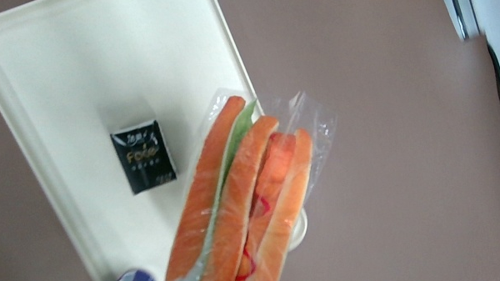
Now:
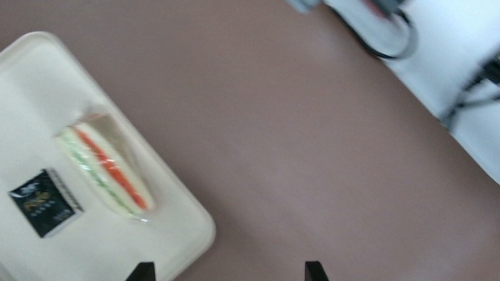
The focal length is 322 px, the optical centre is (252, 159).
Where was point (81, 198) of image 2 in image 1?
[180, 161]
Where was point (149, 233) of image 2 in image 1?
hidden
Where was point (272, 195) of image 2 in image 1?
[366, 211]
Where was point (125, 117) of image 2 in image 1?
[251, 87]
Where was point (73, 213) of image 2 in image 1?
[174, 177]
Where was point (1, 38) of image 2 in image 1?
out of view
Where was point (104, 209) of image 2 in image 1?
hidden
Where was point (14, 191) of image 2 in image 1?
[119, 135]
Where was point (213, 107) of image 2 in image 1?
[342, 106]
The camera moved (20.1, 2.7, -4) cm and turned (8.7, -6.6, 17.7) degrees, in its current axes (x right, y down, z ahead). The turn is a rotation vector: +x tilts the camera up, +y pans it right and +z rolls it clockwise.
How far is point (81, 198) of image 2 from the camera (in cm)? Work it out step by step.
Same point in image 1: (180, 161)
Lens distortion: small
Corrected for the turn = (180, 161) rotated by (-8.7, 6.6, -17.7) degrees = (228, 225)
Shift in x = 228 − 81 = 147 px
Pixels from centre = 228 − 252 = -24 px
Depth = (focal length × move right − pixels from centre × move ahead) / shift = (322 × 20.1 − (-24) × (-4)) / 147 = (6472.2 − 96) / 147 = 6376.2 / 147 = 43.4 cm
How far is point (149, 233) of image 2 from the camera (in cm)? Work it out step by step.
Same point in image 1: hidden, so can't triangulate
Depth ≈ 43.2 cm
